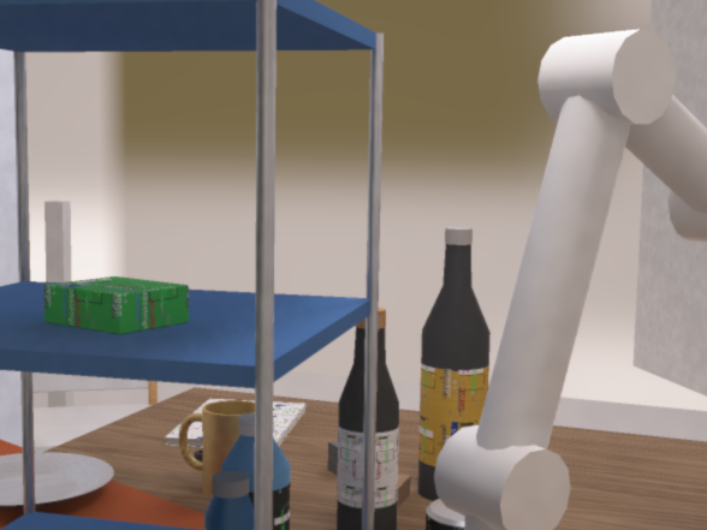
Need the farther of the spot at <348, 446> and the box at pixel <116, 304> from the camera. -> the spot at <348, 446>
Which is more close to camera, the spot at <192, 495> or the spot at <560, 208>? -> the spot at <560, 208>
How far is the spot at <351, 315> from where the picture was taken? Report lengths in inches. Roughly is fine. -> about 34 inches
